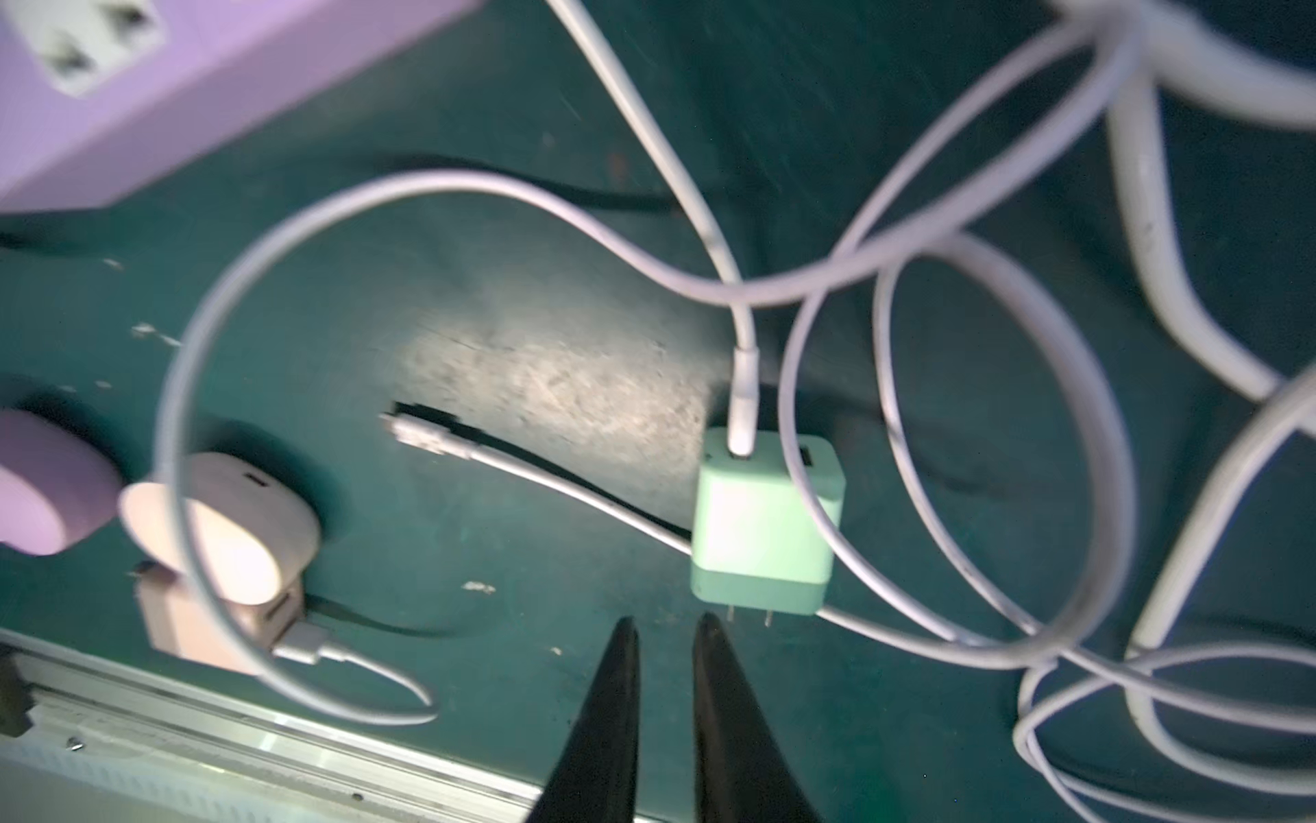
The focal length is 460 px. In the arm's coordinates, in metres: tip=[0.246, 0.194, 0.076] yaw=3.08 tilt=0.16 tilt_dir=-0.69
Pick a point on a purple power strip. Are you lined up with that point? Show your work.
Purple power strip: at (244, 58)
Going straight down, the gripper lands at: (686, 469)
Gap right in the picture: about -0.103 m
Gap up in the picture: about 0.109 m
Picture right, in the arm's axes = (cos(yaw), sin(yaw)) = (cos(3.08), sin(3.08)) = (-0.998, 0.062)
Picture up, in the arm's axes = (-sin(yaw), cos(yaw)) = (-0.062, -0.998)
Move = gap right * picture right + gap up * picture up = -0.103 * (-0.998, 0.062) + 0.109 * (-0.062, -0.998) = (0.096, -0.115) m
Target = tip + move = (0.246, 0.194) + (0.096, -0.115) = (0.342, 0.079) m
Length of the move = sqrt(0.096^2 + (-0.115)^2) = 0.150 m
Lined up (within 0.02 m)? 0.150 >= 0.02, so no
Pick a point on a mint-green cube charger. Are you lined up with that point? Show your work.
Mint-green cube charger: at (761, 553)
Going straight down, the gripper lands at: (686, 469)
Gap right in the picture: about 0.024 m
Gap up in the picture: about -0.009 m
Picture right, in the arm's axes = (cos(yaw), sin(yaw)) = (cos(3.08), sin(3.08)) = (-0.998, 0.062)
Picture up, in the arm's axes = (-sin(yaw), cos(yaw)) = (-0.062, -0.998)
Move = gap right * picture right + gap up * picture up = 0.024 * (-0.998, 0.062) + (-0.009) * (-0.062, -0.998) = (-0.023, 0.010) m
Target = tip + move = (0.246, 0.194) + (-0.023, 0.010) = (0.223, 0.204) m
Length of the move = sqrt((-0.023)^2 + 0.010^2) = 0.025 m
Lined up (within 0.02 m)? 0.025 >= 0.02, so no
